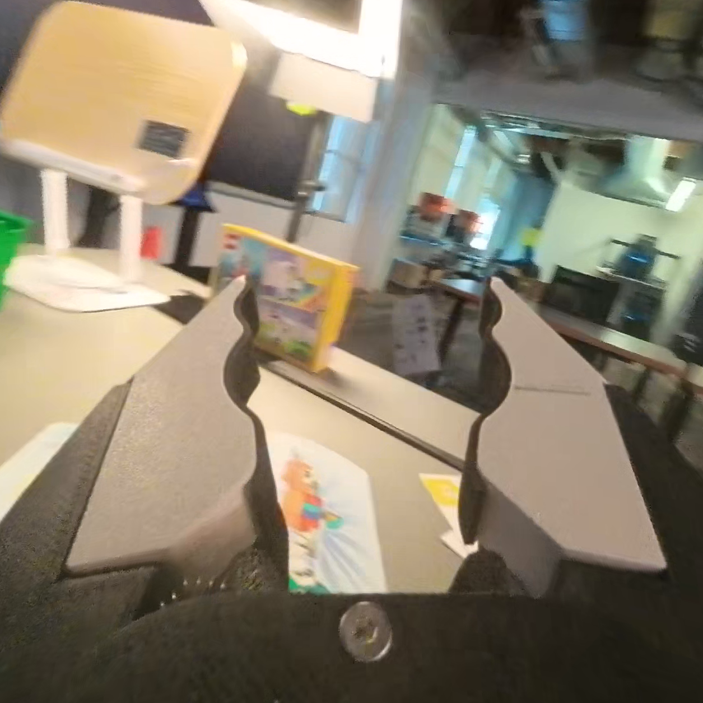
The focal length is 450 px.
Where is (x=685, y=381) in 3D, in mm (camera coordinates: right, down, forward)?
(1346, 106, 1766)

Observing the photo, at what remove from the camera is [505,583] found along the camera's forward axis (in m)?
0.061

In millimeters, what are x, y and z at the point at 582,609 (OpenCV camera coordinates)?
(28, 30, 55)

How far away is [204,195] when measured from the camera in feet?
6.064

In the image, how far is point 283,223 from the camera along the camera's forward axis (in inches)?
173.45

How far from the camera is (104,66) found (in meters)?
0.590

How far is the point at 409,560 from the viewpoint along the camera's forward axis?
12.29 inches

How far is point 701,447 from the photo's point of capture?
129.35 inches

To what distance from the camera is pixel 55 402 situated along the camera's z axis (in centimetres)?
37.6

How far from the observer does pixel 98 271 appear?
28.63 inches

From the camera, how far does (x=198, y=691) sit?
0.049 metres
